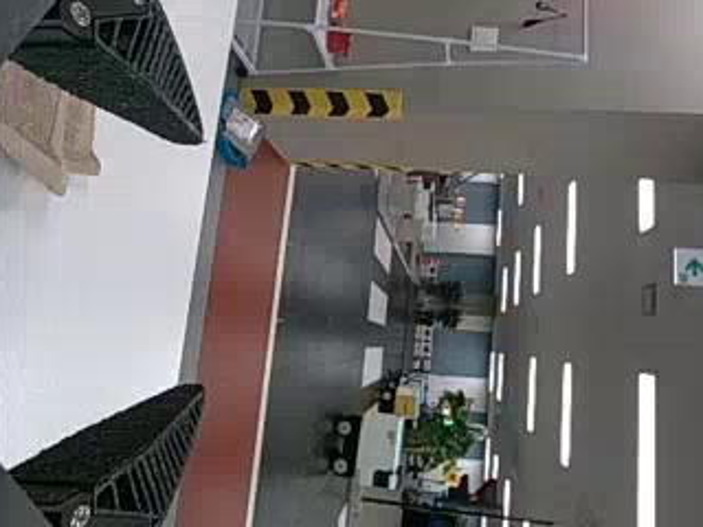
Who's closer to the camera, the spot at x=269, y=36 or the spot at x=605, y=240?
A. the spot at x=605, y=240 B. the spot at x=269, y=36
B. the spot at x=269, y=36
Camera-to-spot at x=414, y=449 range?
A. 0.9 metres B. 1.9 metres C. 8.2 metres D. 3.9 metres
C. 8.2 metres
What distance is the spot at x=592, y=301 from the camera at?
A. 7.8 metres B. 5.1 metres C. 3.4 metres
B. 5.1 metres
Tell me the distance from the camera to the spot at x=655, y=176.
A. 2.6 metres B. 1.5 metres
A. 2.6 metres
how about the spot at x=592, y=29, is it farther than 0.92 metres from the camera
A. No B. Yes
B. Yes
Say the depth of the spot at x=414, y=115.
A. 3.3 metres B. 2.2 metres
B. 2.2 metres
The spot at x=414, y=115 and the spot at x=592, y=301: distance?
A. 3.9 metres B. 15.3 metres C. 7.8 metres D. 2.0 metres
A. 3.9 metres
